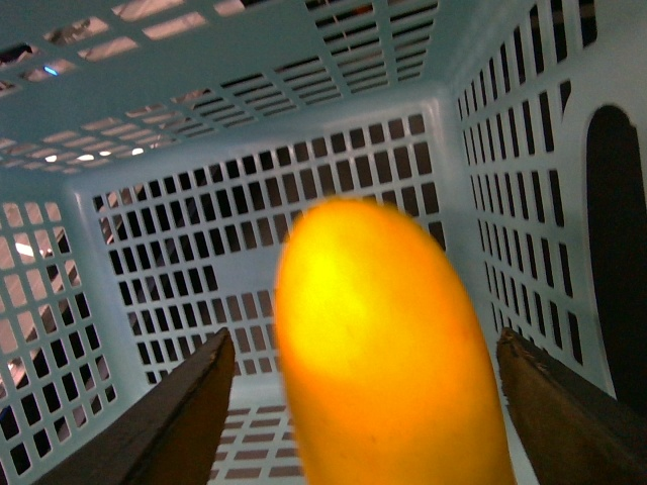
### Where along the depth axis is the spot at (407, 357), counting from the camera?
Approximately 3.3 inches.

### At what distance from the camera does the spot at (22, 293) appear?
Approximately 11.4 inches.

### what is distance between the mango at (380, 333) and the spot at (57, 202)
Approximately 12.6 inches.

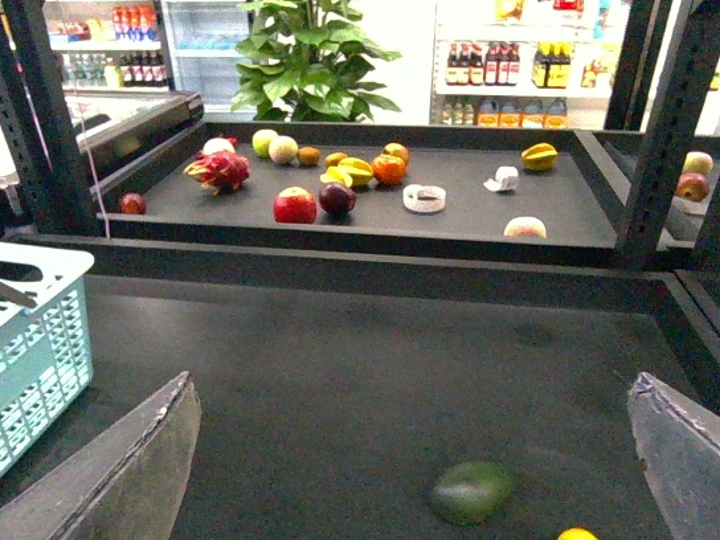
### Where along the depth axis is the green fruit at (470, 491), counting from the camera?
Approximately 21.0 inches.

### At what distance from the camera does the spot at (651, 346) appear?
Approximately 30.9 inches.

### what is distance between the green fruit at (470, 491) and the spot at (289, 426)
Approximately 9.5 inches.

